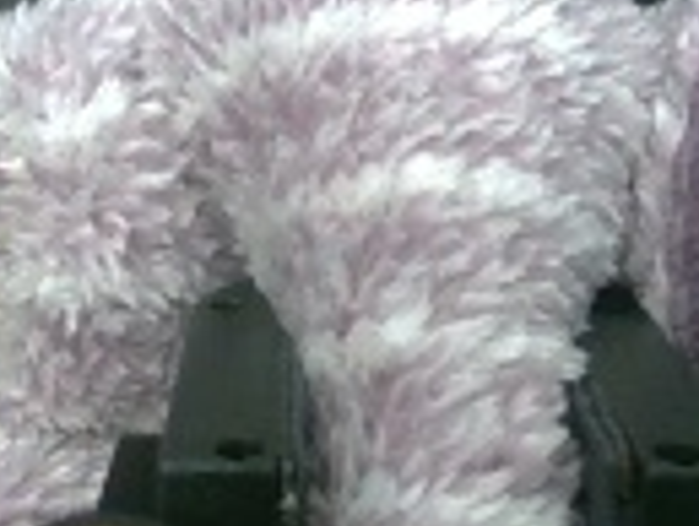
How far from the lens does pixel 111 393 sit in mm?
112

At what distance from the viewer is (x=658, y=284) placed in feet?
0.351

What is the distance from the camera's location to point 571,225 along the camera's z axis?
0.097 m

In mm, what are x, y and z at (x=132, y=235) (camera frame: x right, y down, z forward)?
(-21, -3, 113)

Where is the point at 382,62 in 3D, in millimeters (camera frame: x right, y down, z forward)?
(3, -17, 100)

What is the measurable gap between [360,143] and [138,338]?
3.1cm

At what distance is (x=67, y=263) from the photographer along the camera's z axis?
113 millimetres

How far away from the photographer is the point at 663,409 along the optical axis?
0.084 m

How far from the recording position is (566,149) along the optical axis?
3.90 inches

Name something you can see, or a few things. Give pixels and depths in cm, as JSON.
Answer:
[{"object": "fluffy lilac cloth", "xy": [419, 349], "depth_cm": 9.0}]

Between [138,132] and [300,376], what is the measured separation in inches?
1.37

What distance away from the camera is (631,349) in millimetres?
93

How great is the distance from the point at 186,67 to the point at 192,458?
49 mm

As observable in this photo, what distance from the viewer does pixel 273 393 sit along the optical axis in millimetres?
87
